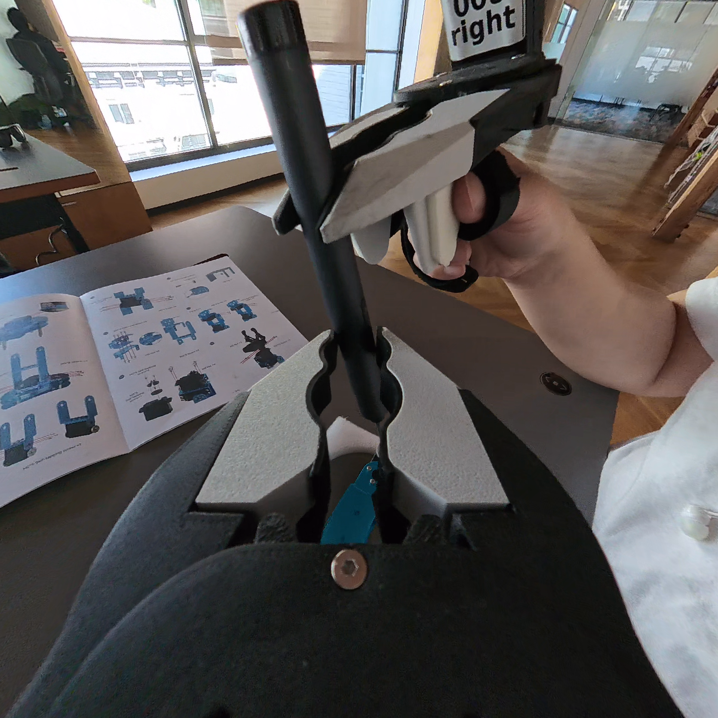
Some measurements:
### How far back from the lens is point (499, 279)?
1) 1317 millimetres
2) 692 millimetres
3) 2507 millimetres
3

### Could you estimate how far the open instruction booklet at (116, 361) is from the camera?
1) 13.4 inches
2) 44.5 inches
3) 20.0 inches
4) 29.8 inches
1

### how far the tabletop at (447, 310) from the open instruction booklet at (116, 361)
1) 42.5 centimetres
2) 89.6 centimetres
1

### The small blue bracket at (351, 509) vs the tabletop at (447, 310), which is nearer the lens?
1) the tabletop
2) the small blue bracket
2

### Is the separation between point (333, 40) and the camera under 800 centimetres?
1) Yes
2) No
1

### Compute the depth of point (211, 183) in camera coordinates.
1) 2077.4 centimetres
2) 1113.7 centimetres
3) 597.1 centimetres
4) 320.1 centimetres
4

